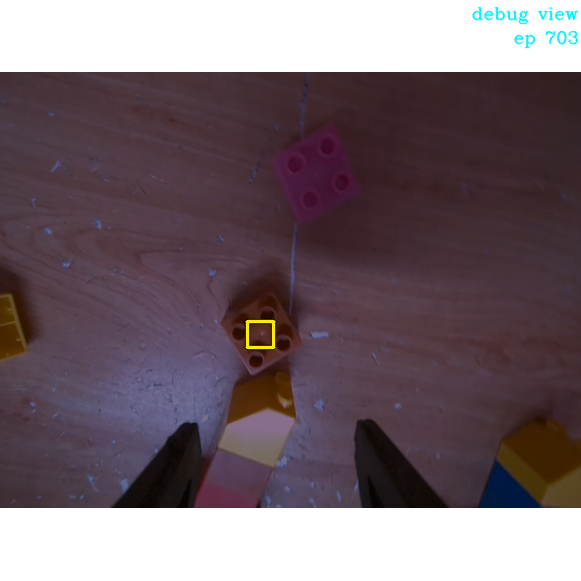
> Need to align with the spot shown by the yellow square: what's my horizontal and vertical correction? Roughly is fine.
1 centimeter to the left; 0 centimeters up
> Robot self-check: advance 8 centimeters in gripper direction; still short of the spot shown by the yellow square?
No
